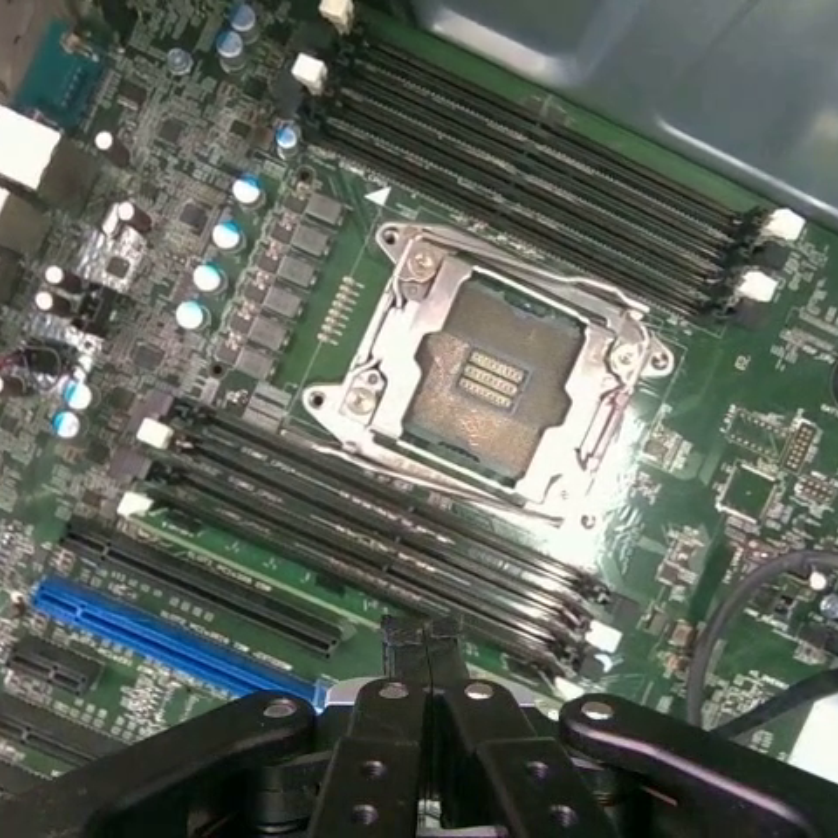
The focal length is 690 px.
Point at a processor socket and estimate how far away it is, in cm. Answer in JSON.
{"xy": [489, 383], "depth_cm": 21.6}
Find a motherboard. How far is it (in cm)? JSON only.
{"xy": [391, 336], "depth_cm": 20.9}
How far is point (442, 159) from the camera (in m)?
0.212
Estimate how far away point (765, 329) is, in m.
0.221
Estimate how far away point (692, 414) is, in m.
0.221
